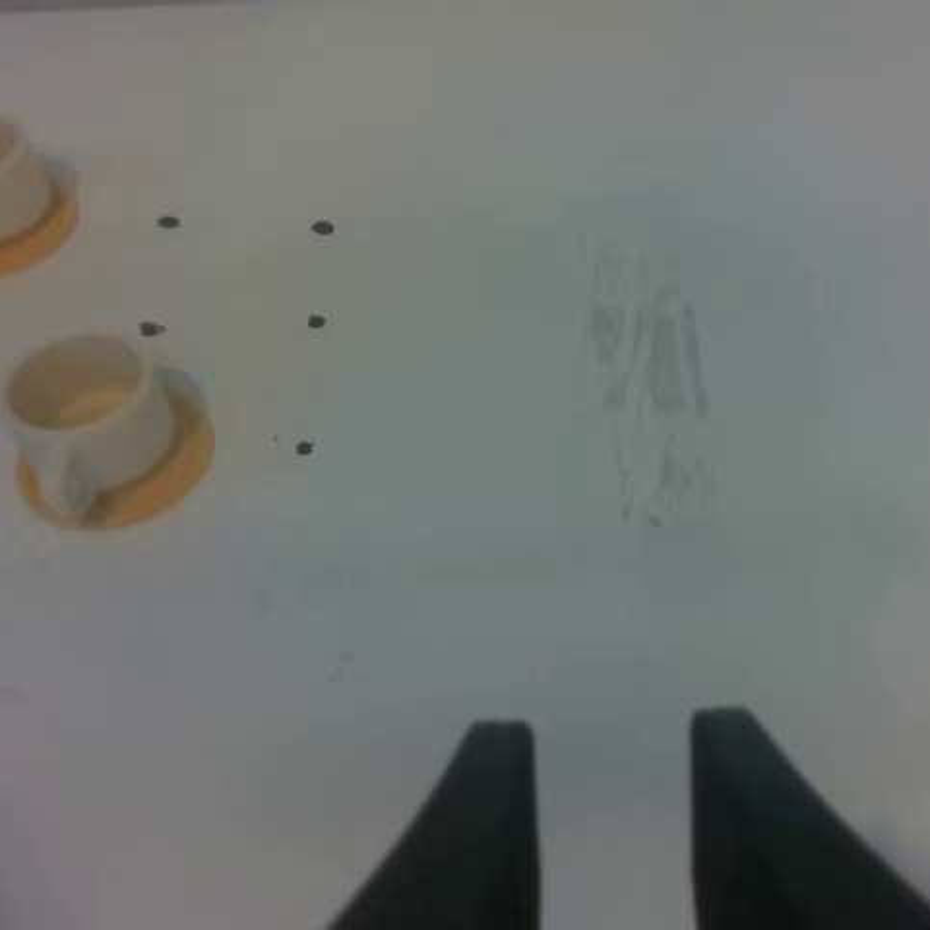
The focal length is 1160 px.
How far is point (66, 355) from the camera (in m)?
0.449
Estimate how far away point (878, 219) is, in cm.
54.1
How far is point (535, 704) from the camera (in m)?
0.390
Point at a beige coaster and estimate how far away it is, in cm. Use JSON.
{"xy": [136, 502], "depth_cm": 44.2}
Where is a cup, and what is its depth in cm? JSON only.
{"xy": [88, 411], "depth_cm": 45.9}
